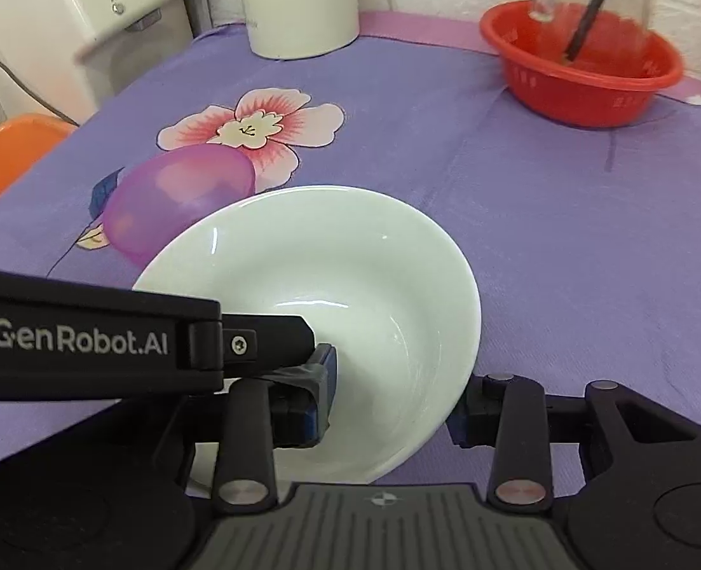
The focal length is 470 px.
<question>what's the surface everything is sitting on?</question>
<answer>A table with a purple floral cloth</answer>
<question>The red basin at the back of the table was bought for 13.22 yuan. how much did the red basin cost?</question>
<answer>The red basin cost 13.22 yuan.</answer>
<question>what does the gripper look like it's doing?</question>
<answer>Gripping a white bowl</answer>
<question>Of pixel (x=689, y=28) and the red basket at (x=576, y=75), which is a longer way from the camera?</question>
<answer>pixel (x=689, y=28)</answer>
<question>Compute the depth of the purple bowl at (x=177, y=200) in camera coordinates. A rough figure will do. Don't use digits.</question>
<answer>twelve inches</answer>
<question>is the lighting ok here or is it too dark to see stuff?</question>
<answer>Well lit, easy to see</answer>
